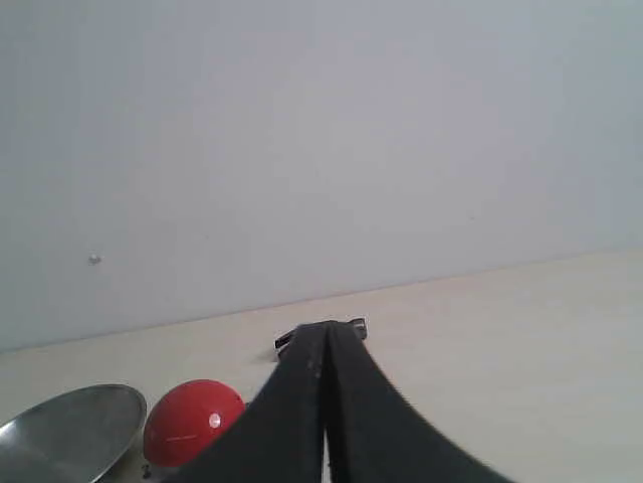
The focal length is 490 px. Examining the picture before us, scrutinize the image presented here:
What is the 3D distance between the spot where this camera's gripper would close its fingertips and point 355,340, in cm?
1.7

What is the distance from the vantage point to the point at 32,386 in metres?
0.671

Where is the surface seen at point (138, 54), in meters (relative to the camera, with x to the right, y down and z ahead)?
(-0.226, -0.209, 0.621)

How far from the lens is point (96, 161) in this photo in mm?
672

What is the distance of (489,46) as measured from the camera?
605mm

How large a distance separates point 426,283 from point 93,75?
1.714 ft

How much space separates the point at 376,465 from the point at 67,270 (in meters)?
0.768

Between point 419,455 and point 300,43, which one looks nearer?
point 419,455

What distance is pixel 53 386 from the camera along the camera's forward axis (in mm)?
659

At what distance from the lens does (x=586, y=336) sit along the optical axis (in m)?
0.520

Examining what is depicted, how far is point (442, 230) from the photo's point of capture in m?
0.692

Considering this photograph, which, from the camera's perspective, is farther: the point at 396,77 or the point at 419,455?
the point at 396,77

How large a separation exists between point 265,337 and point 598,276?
1.420 ft

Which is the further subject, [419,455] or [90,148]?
[90,148]

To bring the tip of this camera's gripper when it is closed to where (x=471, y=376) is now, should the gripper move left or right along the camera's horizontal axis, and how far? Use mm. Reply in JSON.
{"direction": "right", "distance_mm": 149}

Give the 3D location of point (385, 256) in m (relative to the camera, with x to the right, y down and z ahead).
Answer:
(0.093, 0.047, 0.708)

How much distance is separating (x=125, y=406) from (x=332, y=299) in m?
0.303

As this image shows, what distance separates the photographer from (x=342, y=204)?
683 millimetres

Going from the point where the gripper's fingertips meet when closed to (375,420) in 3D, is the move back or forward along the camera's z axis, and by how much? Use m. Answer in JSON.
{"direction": "back", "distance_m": 0.044}

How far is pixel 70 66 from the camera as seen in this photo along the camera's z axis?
630mm

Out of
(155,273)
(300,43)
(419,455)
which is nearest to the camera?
(419,455)

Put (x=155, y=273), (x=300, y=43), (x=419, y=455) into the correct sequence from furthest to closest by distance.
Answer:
(x=155, y=273) > (x=300, y=43) > (x=419, y=455)

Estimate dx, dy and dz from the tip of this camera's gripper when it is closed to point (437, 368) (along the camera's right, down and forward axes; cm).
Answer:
(12.1, 11.8, 39.8)

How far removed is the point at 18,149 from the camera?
2.198 ft

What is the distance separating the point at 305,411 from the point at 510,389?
445 millimetres

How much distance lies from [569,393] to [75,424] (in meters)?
0.516

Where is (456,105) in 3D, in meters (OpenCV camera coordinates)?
(0.173, -0.150, 0.631)
